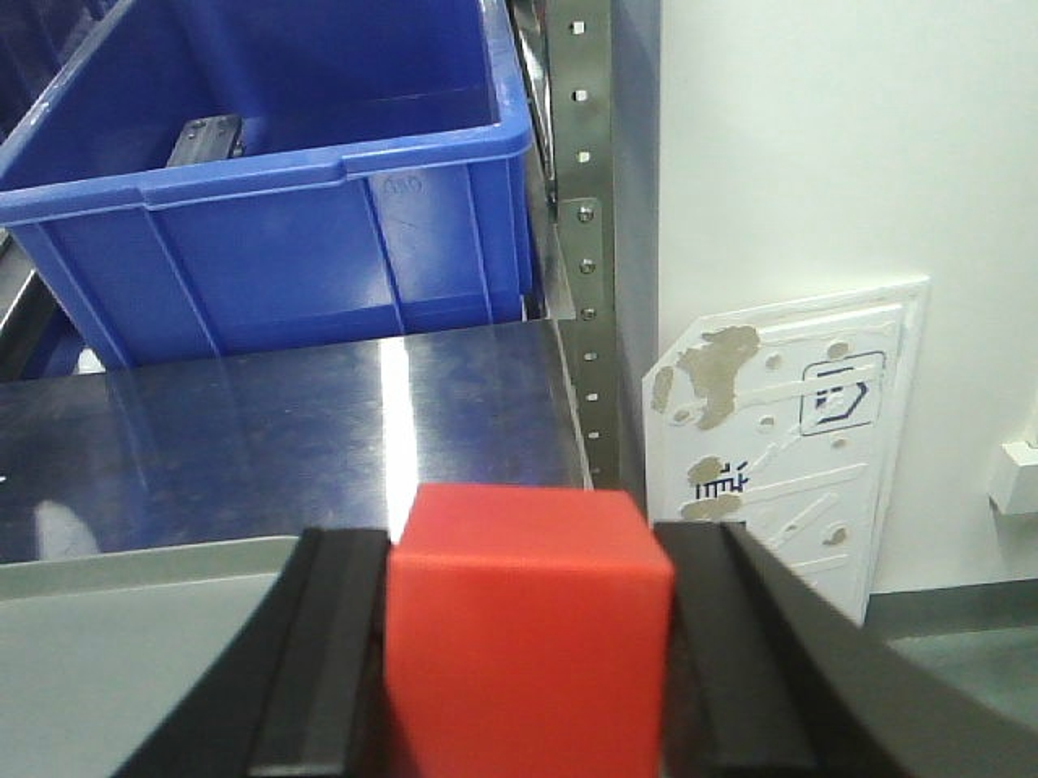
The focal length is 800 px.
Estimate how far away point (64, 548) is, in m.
0.429
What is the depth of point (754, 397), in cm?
90.5
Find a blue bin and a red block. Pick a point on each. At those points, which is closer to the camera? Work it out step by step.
Blue bin: at (274, 180), depth ≈ 48.0 cm
Red block: at (523, 624), depth ≈ 8.8 cm
Depths: 8.8 < 48.0
Closer: red block
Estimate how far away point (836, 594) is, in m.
1.126
